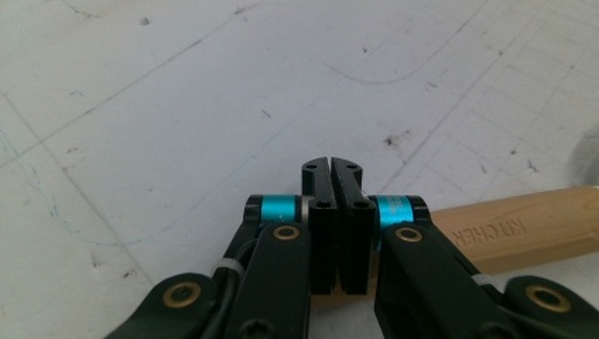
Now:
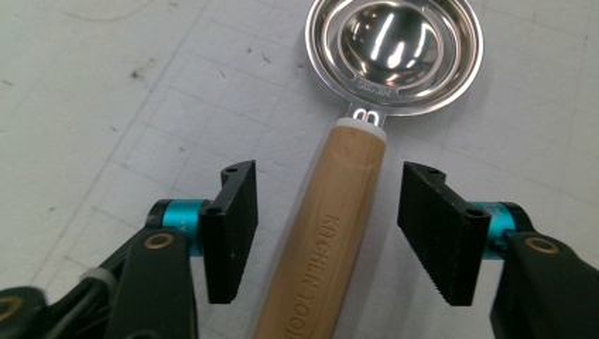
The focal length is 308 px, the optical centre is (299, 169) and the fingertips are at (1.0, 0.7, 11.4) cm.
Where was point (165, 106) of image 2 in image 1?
[420, 184]
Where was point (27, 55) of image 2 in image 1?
[287, 94]
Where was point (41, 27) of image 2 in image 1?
[304, 73]
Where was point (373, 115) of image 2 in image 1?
out of view
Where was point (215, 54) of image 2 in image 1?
[475, 145]
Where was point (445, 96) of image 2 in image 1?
out of view
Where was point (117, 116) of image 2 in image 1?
[368, 178]
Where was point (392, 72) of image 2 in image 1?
out of view
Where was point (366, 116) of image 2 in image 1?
out of view
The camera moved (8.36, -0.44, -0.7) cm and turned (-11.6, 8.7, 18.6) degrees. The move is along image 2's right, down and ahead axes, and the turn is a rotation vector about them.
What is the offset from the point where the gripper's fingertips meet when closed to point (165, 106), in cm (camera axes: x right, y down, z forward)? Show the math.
In image 1: (420, 184)
Lens distortion: small
With the camera's turn undone = (420, 184) rotated by (11.6, -8.7, -18.6) degrees = (360, 92)
Shift in x = 360 - 165 = 195 px
Pixels from centre = 360 - 299 = 61 px
Depth = (focal length · move right - pixels from centre · move ahead) / shift = (308 · 8.36 - 61 · (-0.7)) / 195 = (2574.88 - (-42.7)) / 195 = 2617.58 / 195 = 13.4 cm
Right of the camera = (x - centre x) · depth / focal length = (165 - 299) · 13.4 / 308 = -5.8 cm
Down from the camera = (y - centre y) · depth / focal length = (106 - 169) · 13.4 / 308 = -2.7 cm
Offset = (right, down, depth) - fingertips = (-5.8, -2.7, 13.4) - (1.0, 0.7, 11.4) = (-6.8, -3.4, 2.0) cm
Between the fingers? no
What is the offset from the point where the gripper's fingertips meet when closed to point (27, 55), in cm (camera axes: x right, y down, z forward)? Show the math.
In image 1: (287, 94)
Lens distortion: small
With the camera's turn undone = (287, 94) rotated by (11.6, -8.7, -18.6) degrees = (201, 39)
Shift in x = 201 - 27 = 174 px
Pixels from centre = 201 - 299 = -98 px
Depth = (focal length · move right - pixels from centre · move ahead) / shift = (308 · 8.36 - (-98) · (-0.7)) / 174 = (2574.88 - 68.6) / 174 = 2506.28 / 174 = 14.4 cm
Right of the camera ≈ -12.9 cm
Down from the camera ≈ -5.4 cm
Offset = (right, down, depth) - fingertips = (-12.9, -5.4, 14.4) - (1.0, 0.7, 11.4) = (-13.9, -6.1, 3.0) cm
Between the fingers? no
